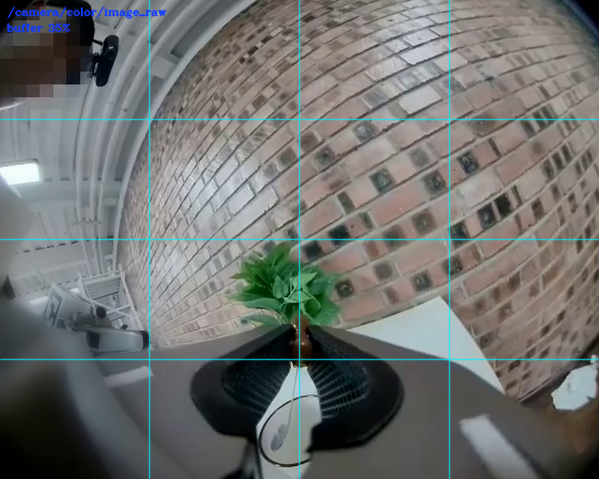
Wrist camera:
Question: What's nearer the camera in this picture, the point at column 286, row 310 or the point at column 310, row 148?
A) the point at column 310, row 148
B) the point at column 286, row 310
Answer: B

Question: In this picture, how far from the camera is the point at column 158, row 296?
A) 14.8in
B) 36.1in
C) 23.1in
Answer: B

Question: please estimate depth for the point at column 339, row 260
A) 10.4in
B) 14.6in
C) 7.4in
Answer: B

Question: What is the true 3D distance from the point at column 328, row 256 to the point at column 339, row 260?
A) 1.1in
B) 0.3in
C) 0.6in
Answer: A

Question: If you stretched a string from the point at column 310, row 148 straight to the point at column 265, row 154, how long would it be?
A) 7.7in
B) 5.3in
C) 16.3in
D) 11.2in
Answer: B

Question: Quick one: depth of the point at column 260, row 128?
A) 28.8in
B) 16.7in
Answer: B

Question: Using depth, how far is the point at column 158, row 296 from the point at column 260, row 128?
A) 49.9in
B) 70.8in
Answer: A

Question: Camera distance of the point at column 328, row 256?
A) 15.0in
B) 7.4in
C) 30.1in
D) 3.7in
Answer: A

